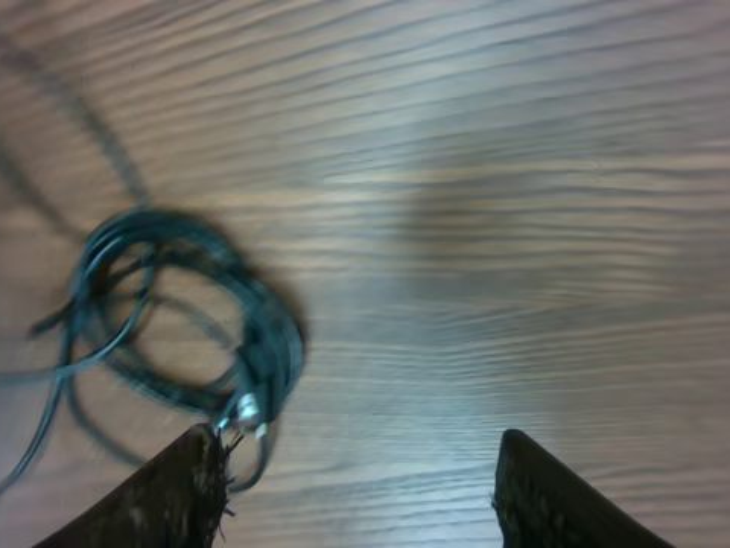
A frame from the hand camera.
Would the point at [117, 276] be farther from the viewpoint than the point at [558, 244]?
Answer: Yep
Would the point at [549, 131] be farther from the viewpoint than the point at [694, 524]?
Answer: Nope
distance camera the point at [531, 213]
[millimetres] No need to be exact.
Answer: 237 millimeters
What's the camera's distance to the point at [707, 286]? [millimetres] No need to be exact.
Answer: 232 millimeters
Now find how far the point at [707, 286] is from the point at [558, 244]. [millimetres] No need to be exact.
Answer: 72 millimeters
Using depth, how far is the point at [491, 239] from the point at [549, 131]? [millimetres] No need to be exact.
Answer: 56 millimeters
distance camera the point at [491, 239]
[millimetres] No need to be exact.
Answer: 243 millimeters
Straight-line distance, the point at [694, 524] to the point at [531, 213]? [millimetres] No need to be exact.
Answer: 194 millimeters
